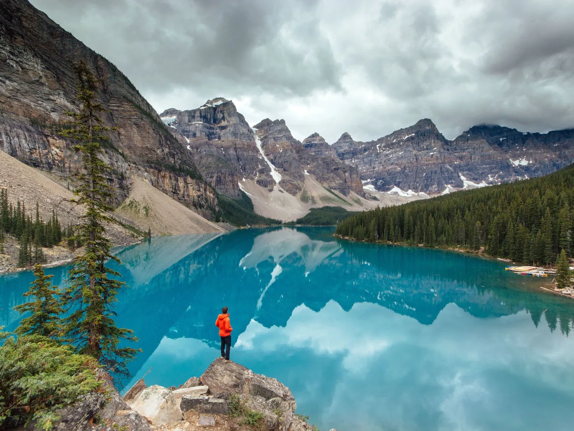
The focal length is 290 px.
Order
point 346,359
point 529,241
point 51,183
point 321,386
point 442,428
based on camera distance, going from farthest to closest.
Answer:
point 51,183
point 529,241
point 346,359
point 321,386
point 442,428

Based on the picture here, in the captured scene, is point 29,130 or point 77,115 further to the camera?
point 29,130

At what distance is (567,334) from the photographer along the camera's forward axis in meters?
19.8

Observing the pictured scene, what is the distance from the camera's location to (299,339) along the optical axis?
20.8 meters

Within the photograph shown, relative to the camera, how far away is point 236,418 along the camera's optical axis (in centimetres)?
788

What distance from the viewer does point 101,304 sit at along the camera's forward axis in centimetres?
1126

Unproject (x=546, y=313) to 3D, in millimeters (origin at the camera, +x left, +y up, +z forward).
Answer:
(-22298, -8376, 24177)

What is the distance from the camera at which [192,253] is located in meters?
62.6

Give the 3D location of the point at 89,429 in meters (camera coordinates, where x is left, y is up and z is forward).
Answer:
(3.75, -4.07, 5.50)

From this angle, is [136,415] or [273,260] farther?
[273,260]

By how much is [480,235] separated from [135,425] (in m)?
77.5

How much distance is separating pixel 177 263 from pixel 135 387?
137ft

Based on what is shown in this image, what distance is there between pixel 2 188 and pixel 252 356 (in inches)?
2257

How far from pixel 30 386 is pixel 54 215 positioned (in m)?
54.7

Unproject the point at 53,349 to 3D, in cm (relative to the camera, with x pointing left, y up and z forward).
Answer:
(518, -297, 644)

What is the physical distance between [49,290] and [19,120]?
96560 mm

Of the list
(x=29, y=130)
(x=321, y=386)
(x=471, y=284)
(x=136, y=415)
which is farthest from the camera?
(x=29, y=130)

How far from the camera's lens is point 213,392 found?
31.0 ft

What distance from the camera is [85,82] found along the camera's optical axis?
12.2 meters

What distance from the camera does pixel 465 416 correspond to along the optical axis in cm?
1184

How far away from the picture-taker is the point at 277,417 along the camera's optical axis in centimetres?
776

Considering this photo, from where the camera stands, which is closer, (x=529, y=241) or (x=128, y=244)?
(x=529, y=241)

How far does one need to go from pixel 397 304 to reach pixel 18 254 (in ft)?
159
